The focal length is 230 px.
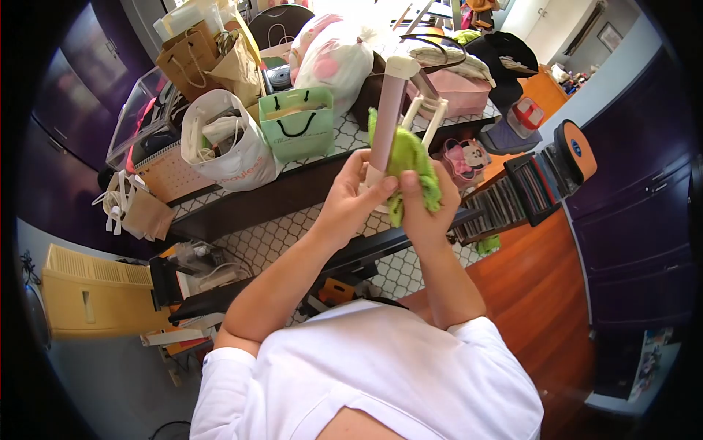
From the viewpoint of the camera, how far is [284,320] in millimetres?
268

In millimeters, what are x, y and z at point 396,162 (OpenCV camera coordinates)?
(34, -49, 221)

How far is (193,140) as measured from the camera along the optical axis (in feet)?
1.091

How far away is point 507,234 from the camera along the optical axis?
1449 mm

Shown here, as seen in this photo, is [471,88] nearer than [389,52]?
Yes

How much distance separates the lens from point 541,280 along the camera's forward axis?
4.024 ft

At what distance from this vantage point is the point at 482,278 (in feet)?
4.506

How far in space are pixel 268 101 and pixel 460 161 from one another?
622 mm

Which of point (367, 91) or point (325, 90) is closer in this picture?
point (325, 90)

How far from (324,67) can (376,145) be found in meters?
0.281

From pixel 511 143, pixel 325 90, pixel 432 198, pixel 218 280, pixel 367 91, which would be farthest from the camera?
pixel 511 143

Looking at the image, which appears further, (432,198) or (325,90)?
(325,90)

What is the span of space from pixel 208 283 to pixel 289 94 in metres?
0.759

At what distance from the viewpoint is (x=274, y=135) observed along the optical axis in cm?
42.3

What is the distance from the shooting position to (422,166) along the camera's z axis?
0.650ft

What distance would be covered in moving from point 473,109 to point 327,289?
27.94 inches

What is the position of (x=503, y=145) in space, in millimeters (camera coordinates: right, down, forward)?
(584, -272, 776)

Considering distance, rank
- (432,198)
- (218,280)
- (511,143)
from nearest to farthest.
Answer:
(432,198) < (218,280) < (511,143)

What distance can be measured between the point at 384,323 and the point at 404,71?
0.858 ft

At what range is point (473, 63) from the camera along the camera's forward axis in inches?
21.52

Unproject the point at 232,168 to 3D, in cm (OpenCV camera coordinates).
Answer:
(-24.6, -8.1, 36.7)

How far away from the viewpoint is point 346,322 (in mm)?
251

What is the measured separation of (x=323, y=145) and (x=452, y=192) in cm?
35.9
